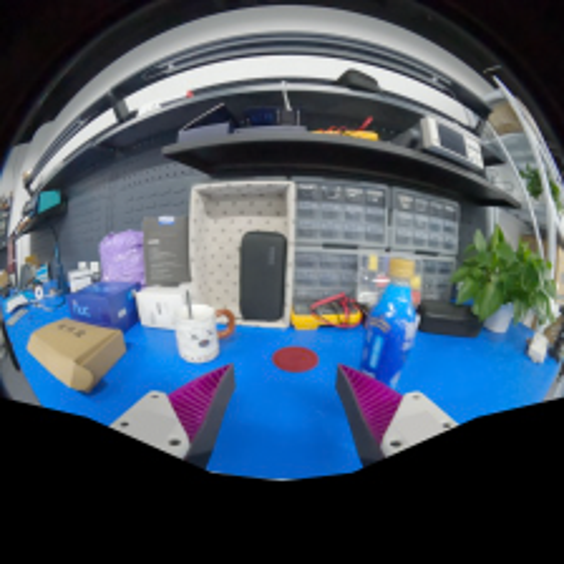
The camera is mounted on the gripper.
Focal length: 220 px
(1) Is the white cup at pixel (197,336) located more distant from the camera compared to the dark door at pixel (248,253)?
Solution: no
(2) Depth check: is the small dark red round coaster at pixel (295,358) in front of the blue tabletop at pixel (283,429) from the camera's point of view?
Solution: no
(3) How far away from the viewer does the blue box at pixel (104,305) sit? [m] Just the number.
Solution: 0.380
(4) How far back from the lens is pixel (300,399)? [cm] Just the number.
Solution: 30.0
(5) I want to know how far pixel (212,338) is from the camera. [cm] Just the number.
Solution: 37.9
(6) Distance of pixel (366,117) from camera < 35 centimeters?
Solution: no
